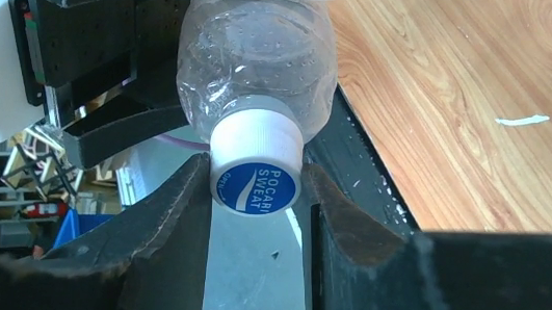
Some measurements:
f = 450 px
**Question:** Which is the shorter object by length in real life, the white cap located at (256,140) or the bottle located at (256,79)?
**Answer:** the white cap

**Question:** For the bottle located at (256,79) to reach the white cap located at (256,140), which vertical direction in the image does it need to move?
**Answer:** down

